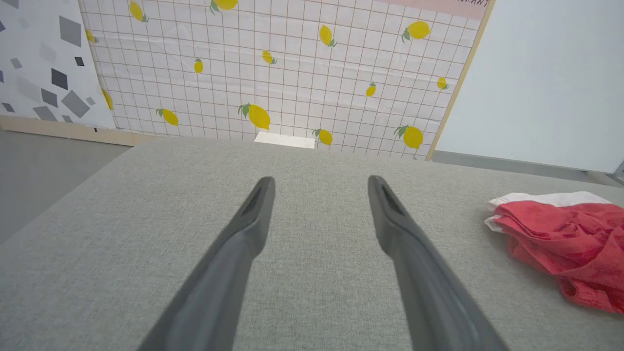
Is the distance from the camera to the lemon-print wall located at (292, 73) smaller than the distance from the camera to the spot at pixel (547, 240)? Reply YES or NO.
NO.

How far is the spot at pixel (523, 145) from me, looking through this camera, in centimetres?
The spot at pixel (523, 145) appears at a camera distance of 109.1 centimeters.

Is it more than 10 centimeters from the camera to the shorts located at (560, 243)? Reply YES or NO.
YES.

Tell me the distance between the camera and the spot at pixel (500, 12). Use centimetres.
The depth of the spot at pixel (500, 12) is 81.5 centimeters.

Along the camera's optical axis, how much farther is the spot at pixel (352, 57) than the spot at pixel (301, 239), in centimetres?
Seen from the camera, the spot at pixel (352, 57) lies further off than the spot at pixel (301, 239) by about 53.5 centimeters.

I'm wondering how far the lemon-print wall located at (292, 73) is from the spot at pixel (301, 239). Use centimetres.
The spot at pixel (301, 239) and the lemon-print wall located at (292, 73) are 68.9 centimeters apart.

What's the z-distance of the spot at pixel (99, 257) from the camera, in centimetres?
From the lens, the spot at pixel (99, 257) is about 20.5 centimeters away.

